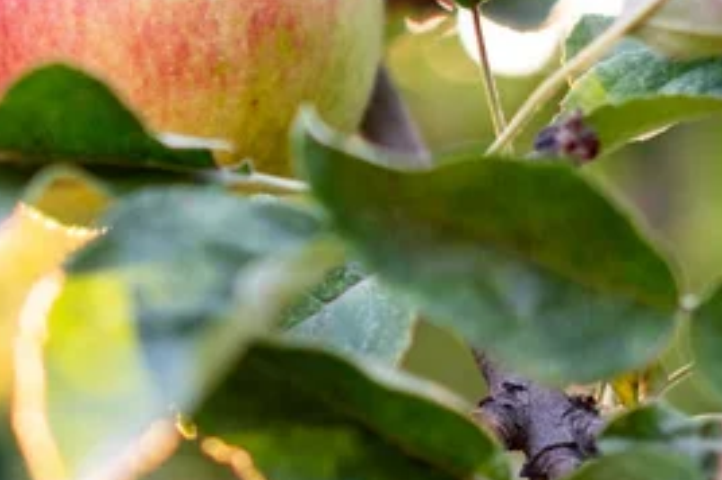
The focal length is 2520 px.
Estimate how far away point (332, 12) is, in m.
0.47
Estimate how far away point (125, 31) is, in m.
0.45
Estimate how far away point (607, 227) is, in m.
0.37
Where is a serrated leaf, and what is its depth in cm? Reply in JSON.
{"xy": [502, 254], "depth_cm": 37.1}
